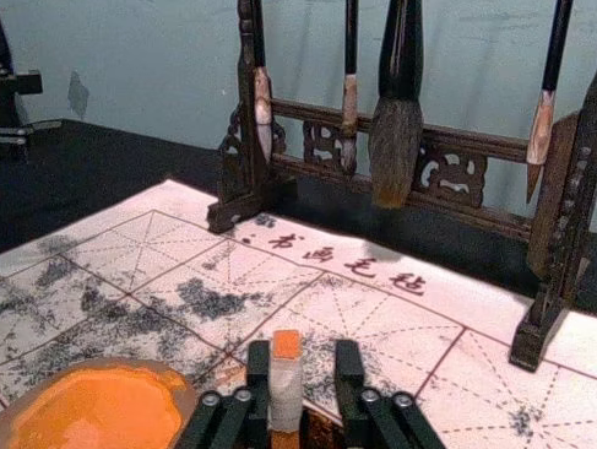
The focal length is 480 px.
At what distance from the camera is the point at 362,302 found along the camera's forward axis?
1.025 ft

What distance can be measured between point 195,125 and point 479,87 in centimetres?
35.6

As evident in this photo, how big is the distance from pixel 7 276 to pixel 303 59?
0.332 metres

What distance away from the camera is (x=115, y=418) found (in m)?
0.219

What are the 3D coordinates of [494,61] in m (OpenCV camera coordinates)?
(0.155, -0.129, 0.381)

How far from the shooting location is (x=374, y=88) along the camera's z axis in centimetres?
45.1

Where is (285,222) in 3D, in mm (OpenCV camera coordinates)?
(-12, -2, 420)

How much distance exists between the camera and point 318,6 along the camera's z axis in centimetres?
45.2

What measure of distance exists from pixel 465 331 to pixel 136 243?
26.4 cm

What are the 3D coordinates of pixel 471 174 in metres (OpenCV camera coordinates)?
(0.104, -0.030, 0.294)

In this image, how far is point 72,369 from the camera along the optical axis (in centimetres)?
25.3

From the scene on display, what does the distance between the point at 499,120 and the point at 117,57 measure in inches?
20.24

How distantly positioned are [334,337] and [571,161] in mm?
158

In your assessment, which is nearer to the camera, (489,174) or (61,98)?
(489,174)

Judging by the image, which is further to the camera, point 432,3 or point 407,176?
point 432,3

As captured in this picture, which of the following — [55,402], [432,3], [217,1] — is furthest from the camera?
[217,1]

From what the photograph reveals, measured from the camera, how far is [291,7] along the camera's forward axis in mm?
469

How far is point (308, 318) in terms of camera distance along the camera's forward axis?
0.302 m

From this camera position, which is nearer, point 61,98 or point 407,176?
point 407,176

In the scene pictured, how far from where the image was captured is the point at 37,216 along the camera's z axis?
456 mm

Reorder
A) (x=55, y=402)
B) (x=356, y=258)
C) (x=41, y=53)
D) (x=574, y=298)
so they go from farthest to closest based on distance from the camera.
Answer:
(x=41, y=53) > (x=356, y=258) > (x=574, y=298) > (x=55, y=402)

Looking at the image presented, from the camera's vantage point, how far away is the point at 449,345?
0.276 metres

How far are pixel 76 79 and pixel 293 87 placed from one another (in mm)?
420
